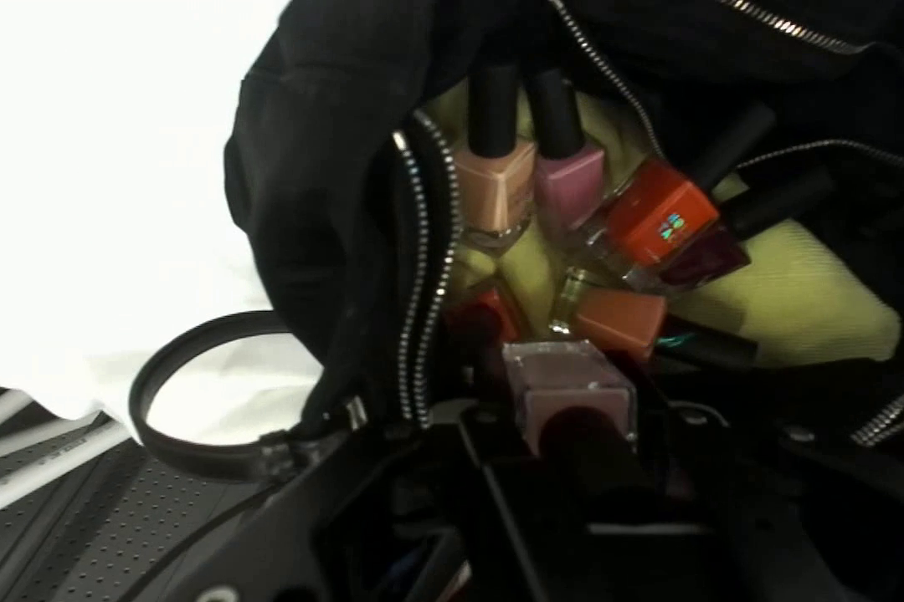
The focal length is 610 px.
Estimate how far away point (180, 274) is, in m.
0.33
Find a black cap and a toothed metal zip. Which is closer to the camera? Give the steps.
Black cap: at (553, 105), depth ≈ 21.3 cm
Toothed metal zip: at (397, 135), depth ≈ 13.7 cm
Depths: 13.7 < 21.3
Closer to the camera: toothed metal zip
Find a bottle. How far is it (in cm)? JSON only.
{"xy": [494, 155], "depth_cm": 21.9}
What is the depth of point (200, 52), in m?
0.29
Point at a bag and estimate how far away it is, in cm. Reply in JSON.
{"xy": [341, 191], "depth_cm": 14.2}
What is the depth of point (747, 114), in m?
0.22
